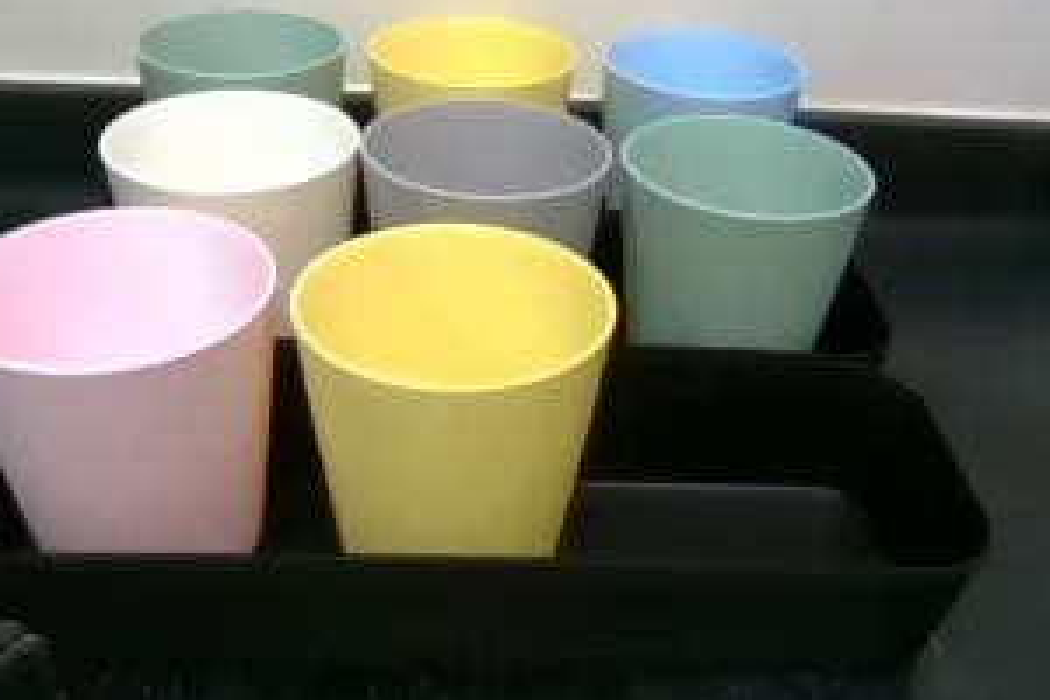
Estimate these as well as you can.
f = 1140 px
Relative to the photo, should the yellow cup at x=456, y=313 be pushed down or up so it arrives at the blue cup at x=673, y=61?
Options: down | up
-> up
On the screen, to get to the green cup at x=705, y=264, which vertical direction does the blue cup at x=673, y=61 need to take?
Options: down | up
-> down
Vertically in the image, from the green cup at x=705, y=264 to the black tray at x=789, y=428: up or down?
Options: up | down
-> down
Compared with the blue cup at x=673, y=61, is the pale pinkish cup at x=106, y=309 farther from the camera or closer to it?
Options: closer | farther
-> closer
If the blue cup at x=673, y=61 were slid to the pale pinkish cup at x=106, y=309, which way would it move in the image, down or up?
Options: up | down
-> down
